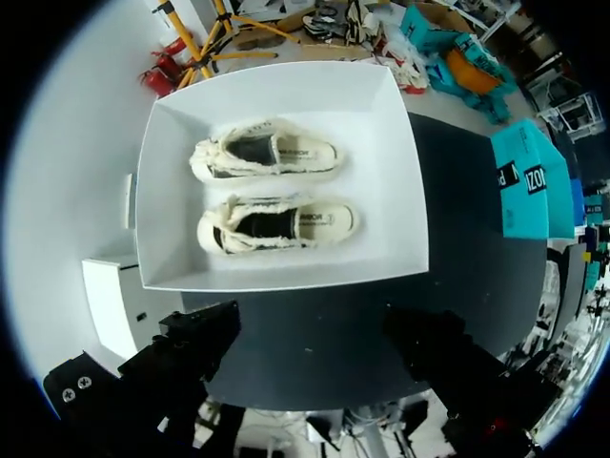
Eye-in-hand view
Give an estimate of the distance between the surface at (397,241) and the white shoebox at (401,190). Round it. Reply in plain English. Straight line: 8 cm.
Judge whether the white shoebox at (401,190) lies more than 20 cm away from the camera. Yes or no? Yes.
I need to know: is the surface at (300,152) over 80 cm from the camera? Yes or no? No.
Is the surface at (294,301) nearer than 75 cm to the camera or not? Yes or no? Yes.
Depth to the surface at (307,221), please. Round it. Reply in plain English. That's 31 cm.
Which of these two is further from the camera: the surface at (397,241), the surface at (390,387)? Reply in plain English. That's the surface at (390,387).
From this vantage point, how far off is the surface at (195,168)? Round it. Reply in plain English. Maybe 29 cm.
